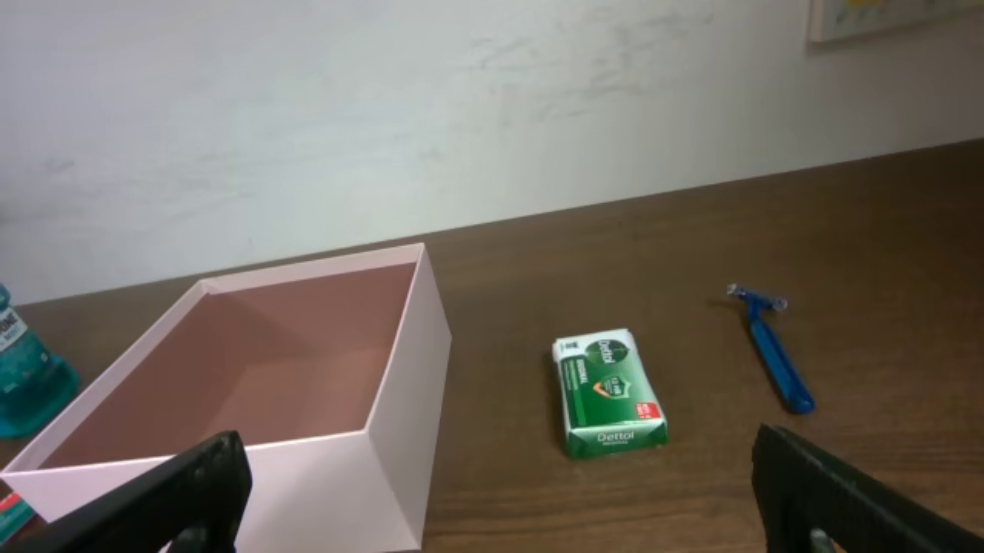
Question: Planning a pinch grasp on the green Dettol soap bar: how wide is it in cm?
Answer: 5 centimeters.

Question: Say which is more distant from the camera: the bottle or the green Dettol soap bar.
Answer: The bottle.

